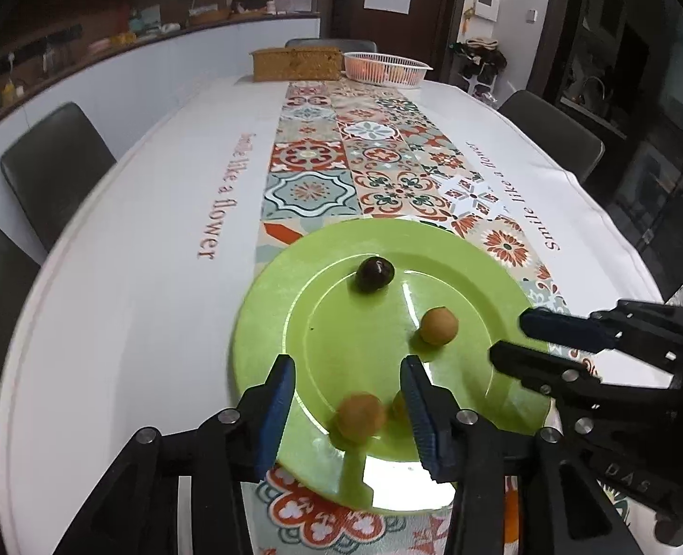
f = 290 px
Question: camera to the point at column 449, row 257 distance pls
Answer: approx. 23.1 centimeters

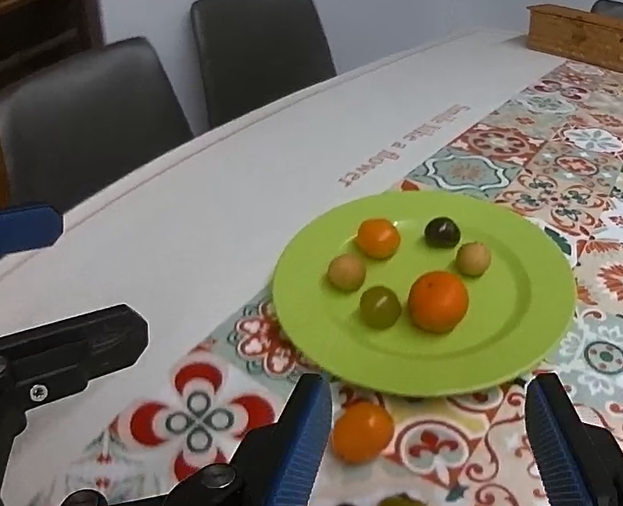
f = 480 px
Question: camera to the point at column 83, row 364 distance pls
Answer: approx. 11.5 centimeters

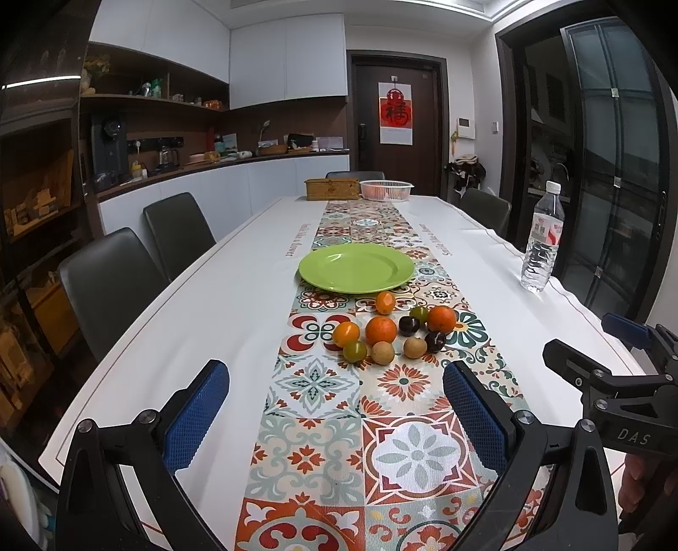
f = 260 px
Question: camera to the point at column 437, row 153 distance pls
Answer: approx. 226.1 centimeters

